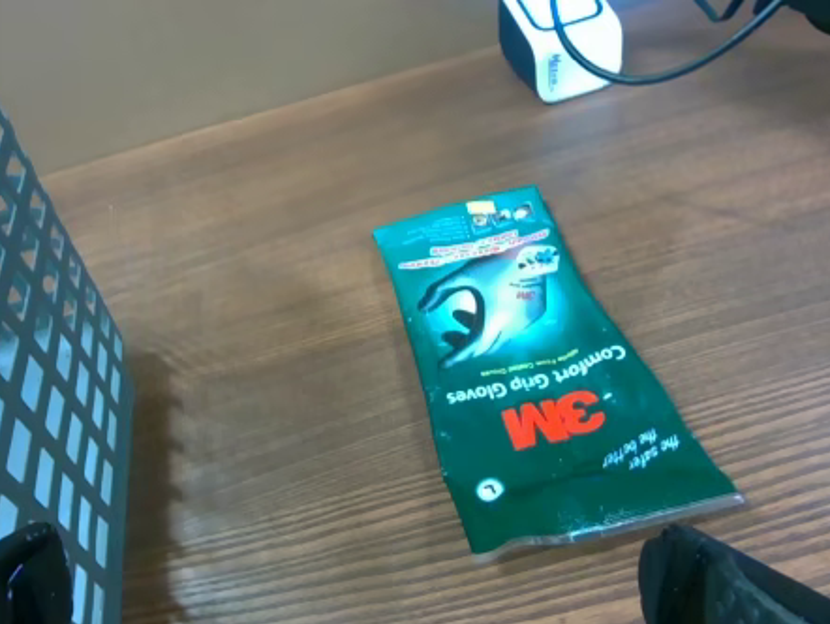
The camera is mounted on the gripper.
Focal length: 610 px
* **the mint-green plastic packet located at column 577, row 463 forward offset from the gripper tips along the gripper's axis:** 0.205 m
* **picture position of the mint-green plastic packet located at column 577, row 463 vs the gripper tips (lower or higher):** higher
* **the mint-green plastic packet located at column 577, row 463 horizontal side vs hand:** right
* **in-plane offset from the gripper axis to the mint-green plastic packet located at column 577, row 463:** 0.120 m to the right / 0.140 m down
